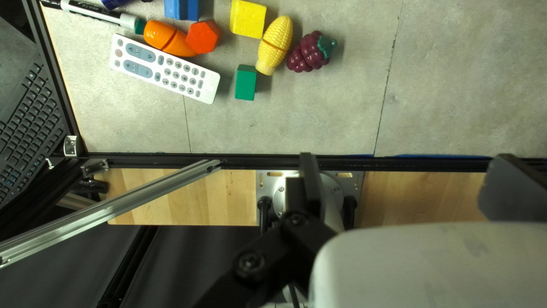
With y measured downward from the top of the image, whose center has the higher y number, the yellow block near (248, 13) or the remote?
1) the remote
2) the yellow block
1) the remote
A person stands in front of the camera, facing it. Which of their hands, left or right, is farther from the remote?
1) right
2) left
2) left
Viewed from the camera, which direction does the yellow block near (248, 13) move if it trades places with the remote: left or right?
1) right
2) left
2) left
